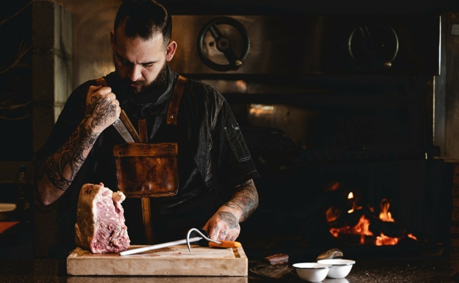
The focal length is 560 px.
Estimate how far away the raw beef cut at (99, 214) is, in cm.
190.7
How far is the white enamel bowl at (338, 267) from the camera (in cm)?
174.3
